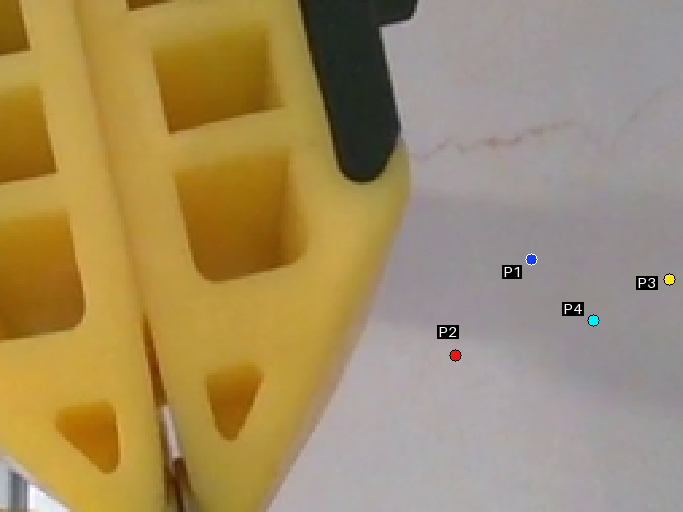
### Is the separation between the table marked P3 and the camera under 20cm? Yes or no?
No.

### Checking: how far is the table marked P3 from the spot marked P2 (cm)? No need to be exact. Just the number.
11

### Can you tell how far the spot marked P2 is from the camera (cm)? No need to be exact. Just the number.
46

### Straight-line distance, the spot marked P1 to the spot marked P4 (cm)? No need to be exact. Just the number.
4

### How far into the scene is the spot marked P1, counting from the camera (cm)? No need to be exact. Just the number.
48

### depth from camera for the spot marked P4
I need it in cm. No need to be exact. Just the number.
47

